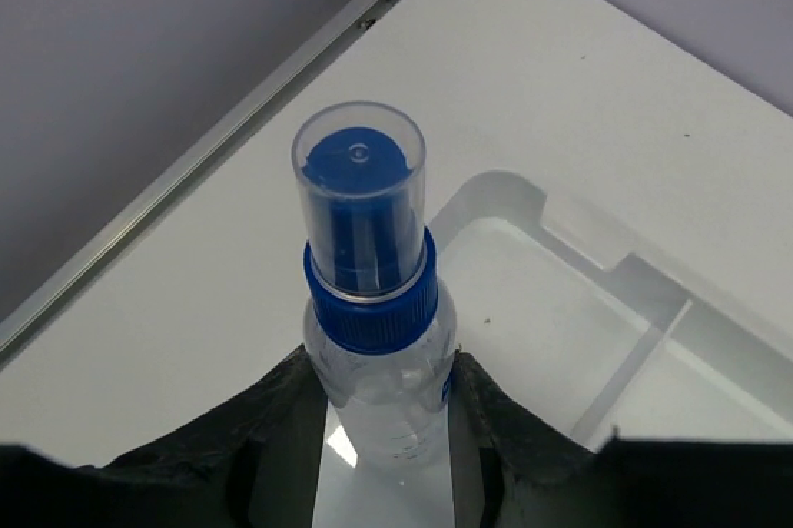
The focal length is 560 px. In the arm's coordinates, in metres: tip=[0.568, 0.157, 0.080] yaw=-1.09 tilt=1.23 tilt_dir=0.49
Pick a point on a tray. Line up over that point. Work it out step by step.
Tray: at (524, 191)
Going straight down, the gripper lands at: (386, 361)
Offset right in the image ≈ 0.045 m
Offset up in the image ≈ 0.068 m
Image right, in the arm's axes = (cos(yaw), sin(yaw)) = (cos(-1.09), sin(-1.09)) = (0.462, -0.887)
Image up, in the arm's axes = (-sin(yaw), cos(yaw)) = (0.887, 0.462)
Move = offset right · image right + offset up · image up = 0.045 · (0.462, -0.887) + 0.068 · (0.887, 0.462) = (0.081, -0.008) m
Goal = tip + move = (0.568, 0.157) + (0.081, -0.008) = (0.649, 0.149) m
Distance to move = √(0.081² + (-0.008)²) = 0.081 m
Lined up to begin with (within 0.02 m)? 0.081 ≥ 0.02, so no
